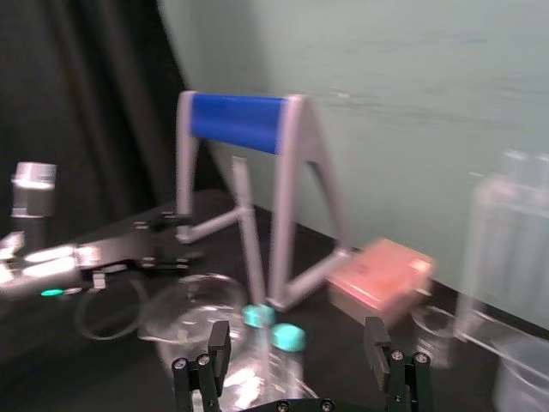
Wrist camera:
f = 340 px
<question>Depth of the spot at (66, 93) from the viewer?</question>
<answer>1.034 metres</answer>
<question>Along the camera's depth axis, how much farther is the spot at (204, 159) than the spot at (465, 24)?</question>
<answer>0.691 metres</answer>
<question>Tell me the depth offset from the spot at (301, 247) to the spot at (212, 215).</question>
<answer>0.167 metres</answer>
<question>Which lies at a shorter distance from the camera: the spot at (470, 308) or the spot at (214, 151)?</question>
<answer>The spot at (470, 308)</answer>
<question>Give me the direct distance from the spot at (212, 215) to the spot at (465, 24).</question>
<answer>0.606 metres</answer>
